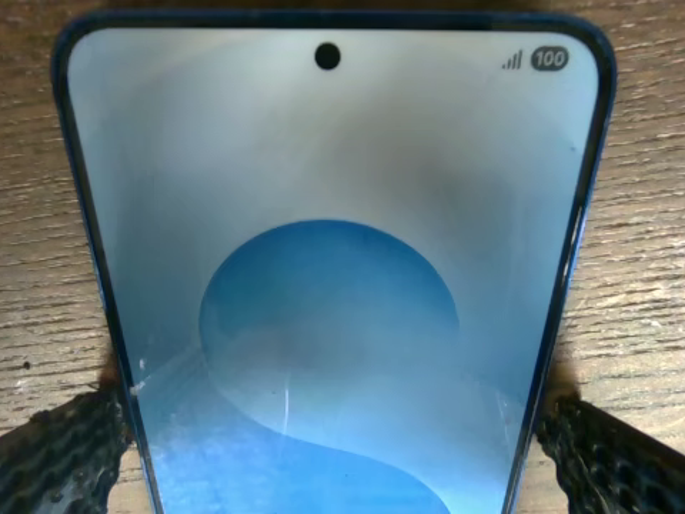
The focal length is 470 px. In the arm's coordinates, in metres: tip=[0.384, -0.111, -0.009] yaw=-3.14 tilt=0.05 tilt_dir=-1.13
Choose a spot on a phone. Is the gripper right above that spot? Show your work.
Phone: at (334, 162)
Where the gripper would land: (341, 421)
Error right in the image ≈ -0.001 m
Error up in the image ≈ 0.054 m
Image right, in the arm's axes = (cos(yaw), sin(yaw)) = (cos(-3.14), sin(-3.14)) = (-1.000, -0.002)
Image up, in the arm's axes = (-sin(yaw), cos(yaw)) = (0.002, -1.000)
Move = error right × image right + error up × image up = -0.001 × (-1.000, -0.002) + 0.054 × (0.002, -1.000) = (0.001, -0.054) m
Target = tip + move = (0.384, -0.111) + (0.001, -0.054) = (0.385, -0.165) m
Length of the move = √(0.001² + (-0.054)²) = 0.054 m
Lined up (within 0.02 m)? 0.054 ≥ 0.02, so no
